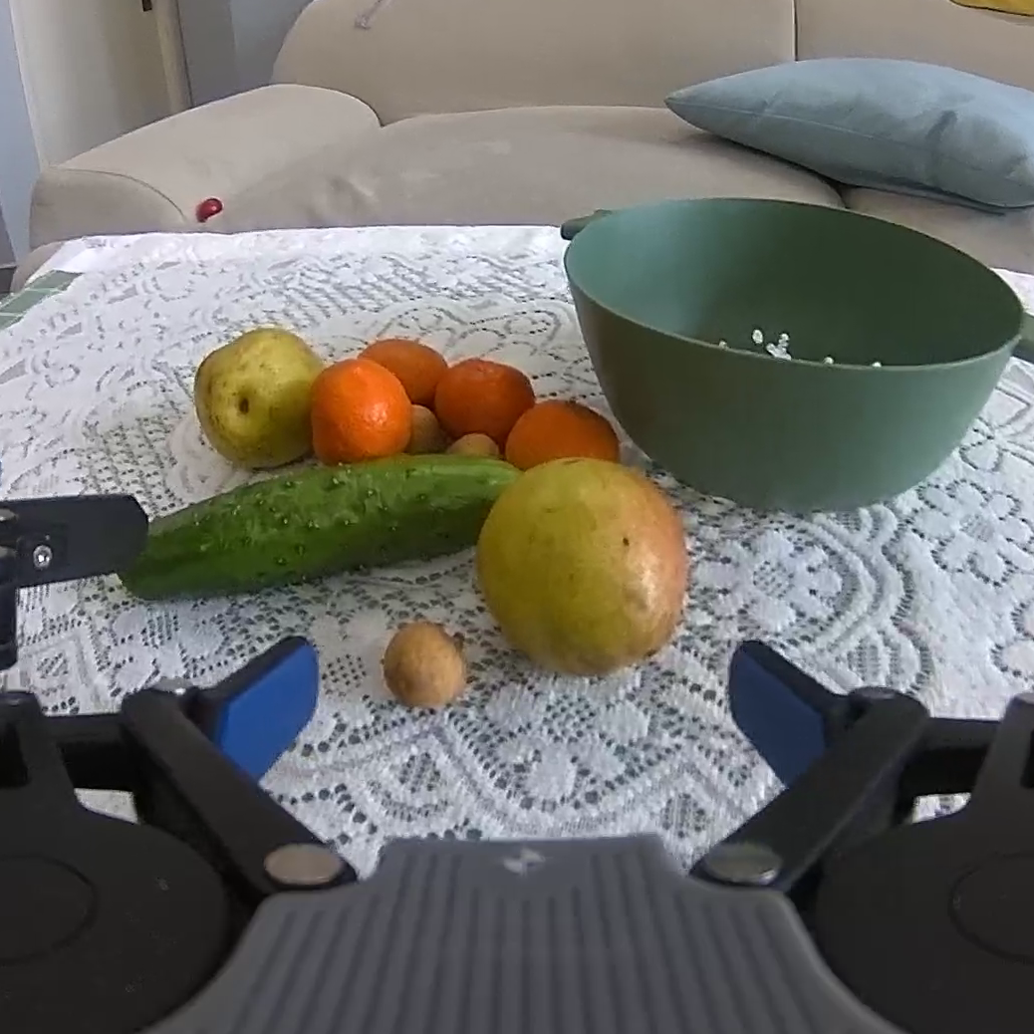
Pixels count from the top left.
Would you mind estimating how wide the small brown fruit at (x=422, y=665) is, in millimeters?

Somewhere near 25 millimeters.

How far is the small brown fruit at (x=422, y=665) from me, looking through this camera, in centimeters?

That's 21.4 centimeters.

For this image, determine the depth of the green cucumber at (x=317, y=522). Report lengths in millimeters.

About 253 millimeters.

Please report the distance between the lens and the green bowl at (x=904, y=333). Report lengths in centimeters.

The depth is 33.9 centimeters.

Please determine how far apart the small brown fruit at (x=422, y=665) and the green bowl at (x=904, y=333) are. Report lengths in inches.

I'd say 11.2 inches.

